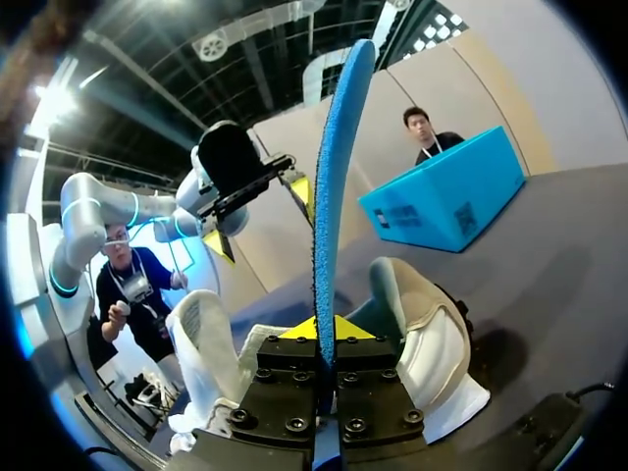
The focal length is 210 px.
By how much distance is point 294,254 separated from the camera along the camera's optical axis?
1717mm

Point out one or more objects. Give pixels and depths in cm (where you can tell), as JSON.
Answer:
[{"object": "sneaker", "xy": [422, 325]}, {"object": "insole", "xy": [334, 177], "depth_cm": 7.4}]

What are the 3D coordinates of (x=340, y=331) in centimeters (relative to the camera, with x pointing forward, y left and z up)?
(9.5, -0.6, -4.4)

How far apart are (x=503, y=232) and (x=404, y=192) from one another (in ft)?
0.616

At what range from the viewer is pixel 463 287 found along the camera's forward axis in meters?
0.207

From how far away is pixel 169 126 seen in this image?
322.5cm

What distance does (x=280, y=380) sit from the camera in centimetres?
6.3

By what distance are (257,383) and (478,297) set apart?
0.220 meters

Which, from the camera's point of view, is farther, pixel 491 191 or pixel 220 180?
pixel 491 191

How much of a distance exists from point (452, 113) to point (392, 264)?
81.69 inches

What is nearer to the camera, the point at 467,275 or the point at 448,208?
the point at 467,275

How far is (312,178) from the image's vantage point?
1.626m

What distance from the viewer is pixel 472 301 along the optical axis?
0.176 metres

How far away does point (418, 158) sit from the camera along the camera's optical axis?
140.9cm

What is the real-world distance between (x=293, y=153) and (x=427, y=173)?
1523 millimetres

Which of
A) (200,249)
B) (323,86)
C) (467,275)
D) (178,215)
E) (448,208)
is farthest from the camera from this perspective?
(323,86)

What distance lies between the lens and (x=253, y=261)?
1863mm

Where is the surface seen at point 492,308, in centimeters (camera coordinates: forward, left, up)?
(14.7, -16.0, -6.6)
